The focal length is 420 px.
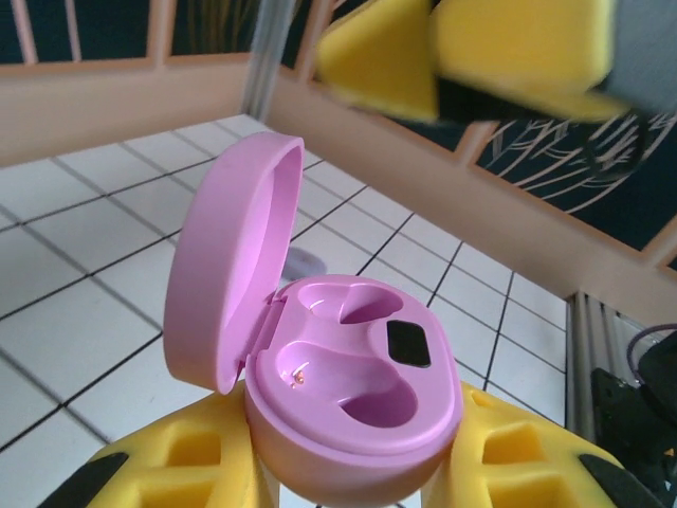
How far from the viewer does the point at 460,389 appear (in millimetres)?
76

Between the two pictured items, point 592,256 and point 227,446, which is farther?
point 592,256

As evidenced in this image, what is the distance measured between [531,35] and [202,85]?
0.735 meters

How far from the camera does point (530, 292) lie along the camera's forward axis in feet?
2.250

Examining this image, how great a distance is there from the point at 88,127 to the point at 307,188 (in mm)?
324

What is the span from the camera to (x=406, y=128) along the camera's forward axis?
771 millimetres

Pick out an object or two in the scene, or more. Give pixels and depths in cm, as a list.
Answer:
- lilac charging case (354,386): 7.8 cm

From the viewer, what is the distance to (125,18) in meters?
0.535

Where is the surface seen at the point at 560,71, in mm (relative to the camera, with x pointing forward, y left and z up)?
(94, -51, 42)

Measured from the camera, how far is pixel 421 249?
2.202 feet

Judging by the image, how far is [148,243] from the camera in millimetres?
472

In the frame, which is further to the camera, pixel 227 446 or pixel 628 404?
pixel 628 404

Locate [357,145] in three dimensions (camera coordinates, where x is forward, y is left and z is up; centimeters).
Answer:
(82.5, -4.0, 21.8)

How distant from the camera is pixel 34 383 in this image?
317 millimetres

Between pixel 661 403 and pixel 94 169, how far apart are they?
0.715 meters

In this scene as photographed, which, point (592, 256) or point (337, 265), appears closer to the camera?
point (337, 265)

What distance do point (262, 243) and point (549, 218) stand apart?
2.419 feet

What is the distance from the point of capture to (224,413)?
0.074 m
